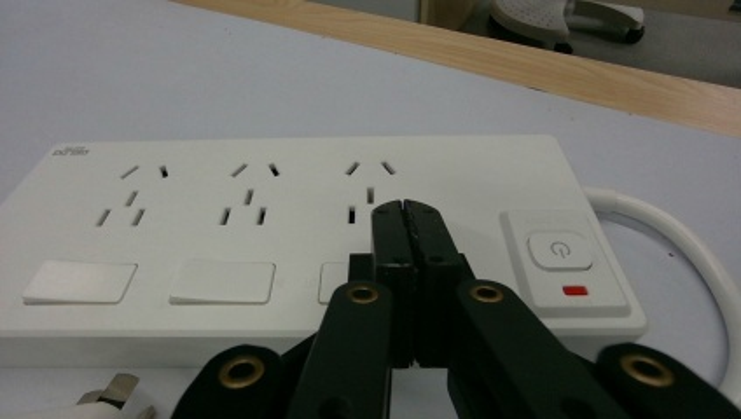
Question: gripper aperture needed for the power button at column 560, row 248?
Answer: 1.8 cm

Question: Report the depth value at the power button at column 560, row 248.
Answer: 11.6 cm

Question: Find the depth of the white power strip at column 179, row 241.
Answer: 12.5 cm

